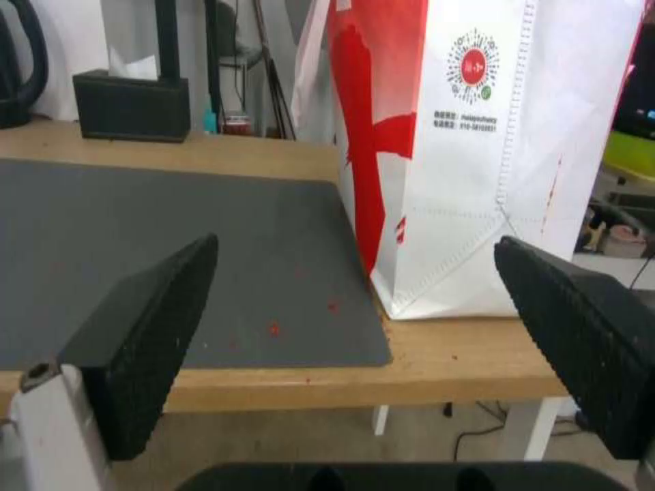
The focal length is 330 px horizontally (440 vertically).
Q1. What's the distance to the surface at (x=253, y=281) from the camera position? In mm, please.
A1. Around 367 mm.

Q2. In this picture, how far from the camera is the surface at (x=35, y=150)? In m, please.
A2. The camera is 0.587 m from the surface at (x=35, y=150).

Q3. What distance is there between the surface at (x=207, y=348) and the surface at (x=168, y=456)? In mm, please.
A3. 946 mm or so.

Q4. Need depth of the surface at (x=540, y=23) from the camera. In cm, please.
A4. About 26.3 cm from the camera.

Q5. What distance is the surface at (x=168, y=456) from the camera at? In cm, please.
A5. 102.8 cm, roughly.

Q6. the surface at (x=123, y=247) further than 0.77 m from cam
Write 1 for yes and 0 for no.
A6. 0

